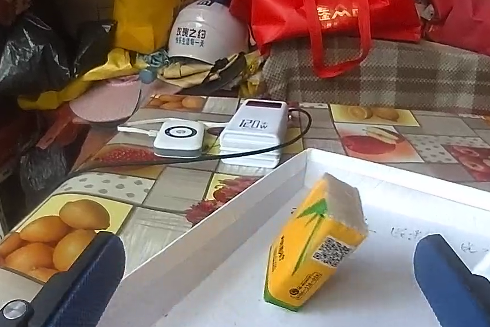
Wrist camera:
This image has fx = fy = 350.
The white tray seen at (370,322) would linger in the frame longest under a pan in which direction, right or left?
[A] right
[B] left
=> [A] right
For someone standing behind the camera and looking the same way, is the white tray seen at (370,322) to their right or left?
[A] left
[B] right
=> [B] right
